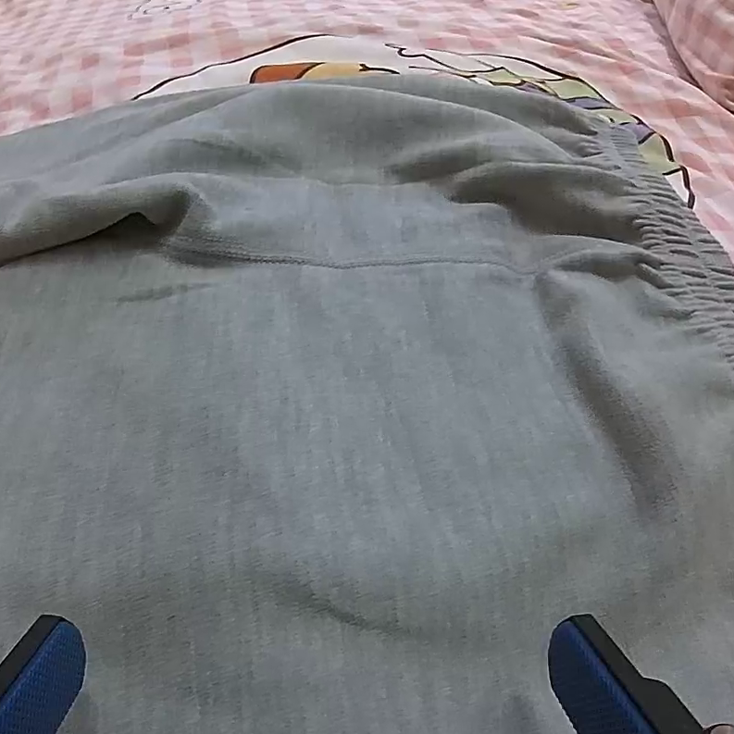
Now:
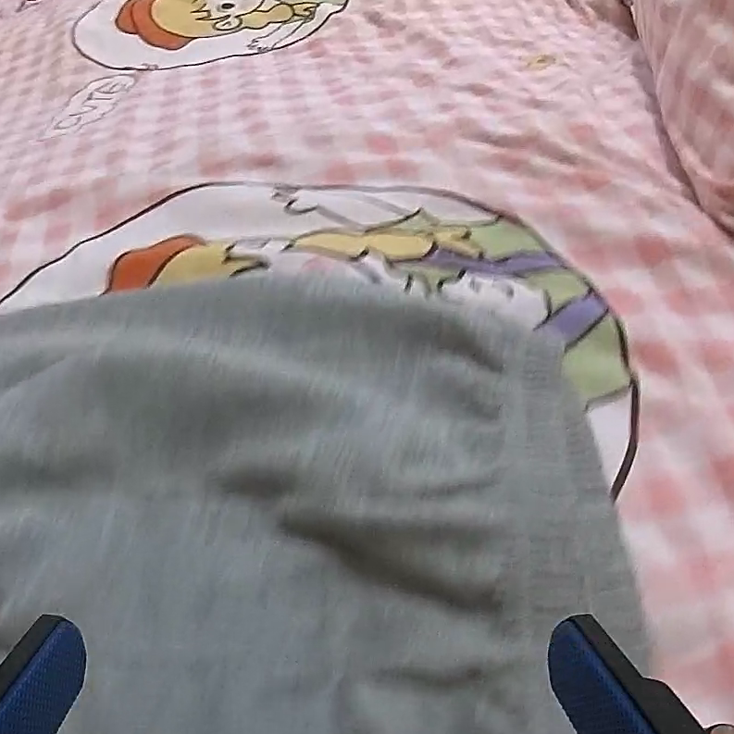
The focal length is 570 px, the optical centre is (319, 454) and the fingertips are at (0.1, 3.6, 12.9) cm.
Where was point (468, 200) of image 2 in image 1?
[539, 65]
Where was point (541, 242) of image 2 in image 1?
[598, 94]
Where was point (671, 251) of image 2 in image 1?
[692, 111]
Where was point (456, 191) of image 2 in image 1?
[529, 59]
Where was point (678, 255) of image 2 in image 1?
[698, 114]
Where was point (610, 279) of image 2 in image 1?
[650, 120]
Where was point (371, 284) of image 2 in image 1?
[487, 87]
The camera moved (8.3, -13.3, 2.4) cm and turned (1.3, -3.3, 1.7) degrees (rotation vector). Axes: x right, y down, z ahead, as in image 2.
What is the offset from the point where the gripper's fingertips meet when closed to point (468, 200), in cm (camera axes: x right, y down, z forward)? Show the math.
In image 1: (539, 65)
Lens distortion: too large to triangulate
Estimated depth: about 29.1 cm
Right of the camera: about 8.4 cm
Down from the camera: about -14.3 cm
From the fingertips = (right, down, depth) - fingertips = (8.4, -14.3, 29.1) - (0.1, 3.6, 12.9) = (8.3, -17.9, 16.2) cm
Between the fingers? no
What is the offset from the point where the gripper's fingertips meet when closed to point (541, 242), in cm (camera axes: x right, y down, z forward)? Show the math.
In image 1: (598, 94)
Lens distortion: too large to triangulate
Estimated depth: about 26.7 cm
Right of the camera: about 11.6 cm
Down from the camera: about -11.1 cm
From the fingertips = (right, down, depth) - fingertips = (11.6, -11.1, 26.7) - (0.1, 3.6, 12.9) = (11.5, -14.7, 13.8) cm
Between the fingers? no
